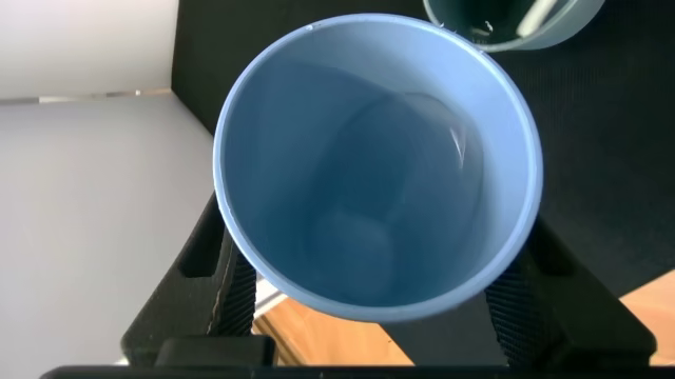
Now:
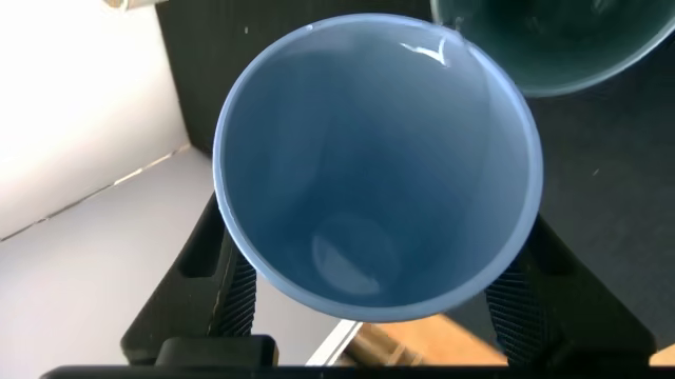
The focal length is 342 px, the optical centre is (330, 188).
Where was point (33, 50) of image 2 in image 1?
out of view
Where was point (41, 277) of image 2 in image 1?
out of view
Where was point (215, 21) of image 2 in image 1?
out of view
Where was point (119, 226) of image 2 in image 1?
[74, 136]
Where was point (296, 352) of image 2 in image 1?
hidden
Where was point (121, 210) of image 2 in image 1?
[82, 122]
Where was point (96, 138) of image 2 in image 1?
[82, 45]
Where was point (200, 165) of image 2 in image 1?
[175, 111]
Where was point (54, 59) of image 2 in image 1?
out of view
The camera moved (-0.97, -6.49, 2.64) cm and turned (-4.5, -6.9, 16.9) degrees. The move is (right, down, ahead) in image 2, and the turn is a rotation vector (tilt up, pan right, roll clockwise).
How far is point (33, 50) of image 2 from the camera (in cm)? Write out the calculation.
Same point in image 1: out of view, so can't triangulate
Depth ≈ 37.3 cm
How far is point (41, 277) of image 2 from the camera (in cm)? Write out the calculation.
Same point in image 1: out of view, so can't triangulate
Depth ≈ 41.1 cm
